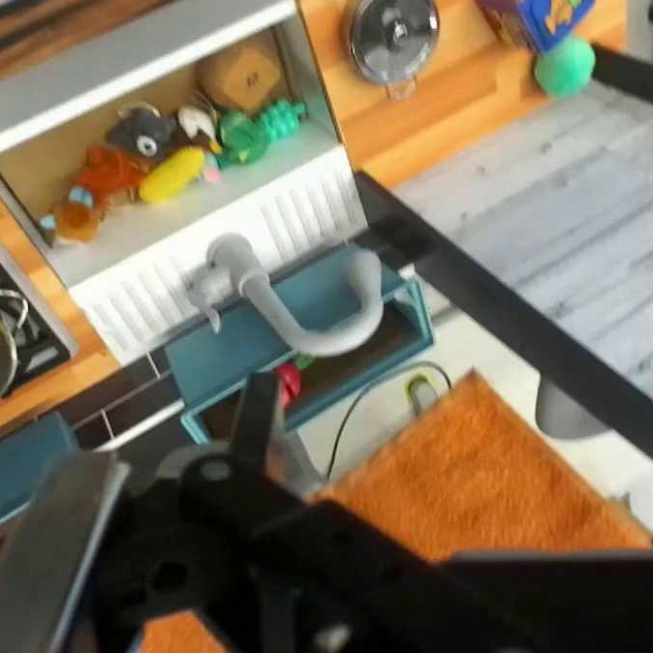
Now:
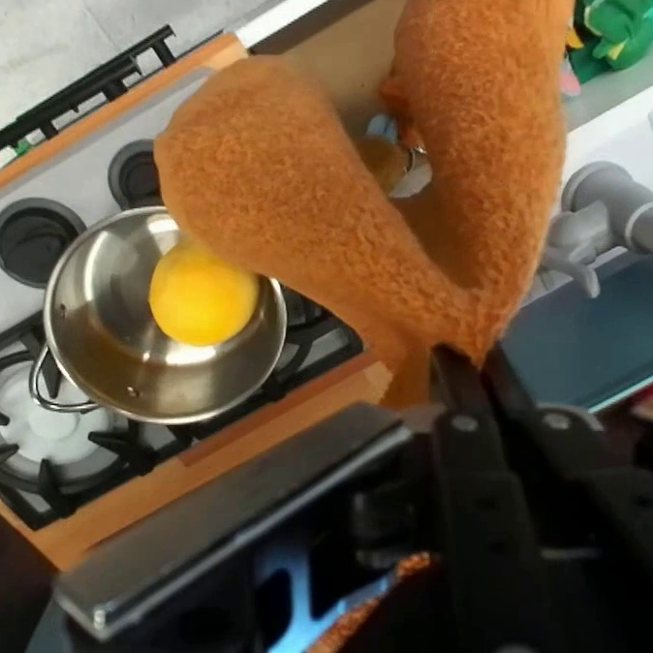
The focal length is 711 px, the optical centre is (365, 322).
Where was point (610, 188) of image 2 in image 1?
[233, 256]
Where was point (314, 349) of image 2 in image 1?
[34, 359]
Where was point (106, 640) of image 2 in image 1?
on the gripper
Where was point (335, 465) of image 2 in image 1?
on the gripper
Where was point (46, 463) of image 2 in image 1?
out of view
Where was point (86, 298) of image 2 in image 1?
out of view
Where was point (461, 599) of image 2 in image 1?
on the gripper
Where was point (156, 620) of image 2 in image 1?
on the gripper
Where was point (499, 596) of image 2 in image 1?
on the gripper
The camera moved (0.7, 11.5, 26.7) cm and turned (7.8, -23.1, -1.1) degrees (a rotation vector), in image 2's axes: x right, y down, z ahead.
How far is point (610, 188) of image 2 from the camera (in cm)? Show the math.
In image 1: (233, 256)
Lens distortion: small
With the camera's turn undone = (233, 256) rotated by (-7.8, 23.1, 1.1) degrees = (524, 354)
Parallax in y = 354 - 188 = 166 px
Pixels from centre = 354 - 322 = 32 px
Depth = (focal length * move down - pixels from centre * move ahead) / parallax = (711 * 11.5 - 32 * 26.7) / 166 = (8176.5 - 854.4) / 166 = 7322.1 / 166 = 44.1 cm
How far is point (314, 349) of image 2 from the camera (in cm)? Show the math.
In image 1: (34, 359)
Lens distortion: small
With the camera's turn undone = (34, 359) rotated by (-7.8, 23.1, 1.1) degrees = (338, 447)
Parallax in y = 447 - 349 = 98 px
Pixels from centre = 447 - 322 = 125 px
Depth = (focal length * move down - pixels from centre * move ahead) / parallax = (711 * 11.5 - 125 * 26.7) / 98 = (8176.5 - 3337.5) / 98 = 4839 / 98 = 49.4 cm
